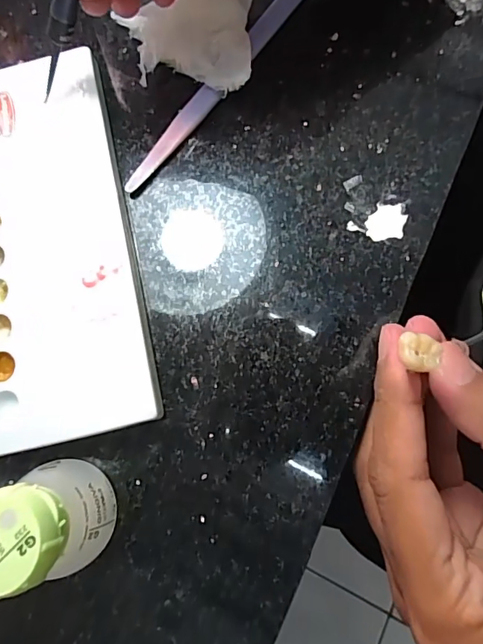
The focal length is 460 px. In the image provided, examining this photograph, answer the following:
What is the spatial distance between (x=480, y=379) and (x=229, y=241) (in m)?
0.09

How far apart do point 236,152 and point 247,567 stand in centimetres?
14.7

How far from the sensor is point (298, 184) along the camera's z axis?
6.90 inches

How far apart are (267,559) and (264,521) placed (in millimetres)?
11

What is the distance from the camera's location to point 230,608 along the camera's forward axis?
147 millimetres

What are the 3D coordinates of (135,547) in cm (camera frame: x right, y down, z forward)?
(-3.5, 7.2, 15.3)

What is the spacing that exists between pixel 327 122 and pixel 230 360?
10.2 cm

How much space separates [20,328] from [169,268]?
0.187 feet

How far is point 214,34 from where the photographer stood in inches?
7.12

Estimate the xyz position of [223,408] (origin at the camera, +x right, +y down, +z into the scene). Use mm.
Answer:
(-7, 29, 160)

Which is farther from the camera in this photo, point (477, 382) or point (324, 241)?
point (324, 241)

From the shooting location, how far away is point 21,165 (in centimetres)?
17.3

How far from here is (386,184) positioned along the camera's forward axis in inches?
6.82

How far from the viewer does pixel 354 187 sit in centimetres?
17.4

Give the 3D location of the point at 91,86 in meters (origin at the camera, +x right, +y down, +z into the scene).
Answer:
(-0.061, -0.095, 0.175)

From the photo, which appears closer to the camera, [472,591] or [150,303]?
[472,591]

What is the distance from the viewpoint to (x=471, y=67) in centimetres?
18.1

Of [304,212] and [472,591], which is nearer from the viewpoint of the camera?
[472,591]

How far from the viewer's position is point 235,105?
18.3 centimetres

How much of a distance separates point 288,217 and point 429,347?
7.4cm

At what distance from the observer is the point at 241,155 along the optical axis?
179 millimetres
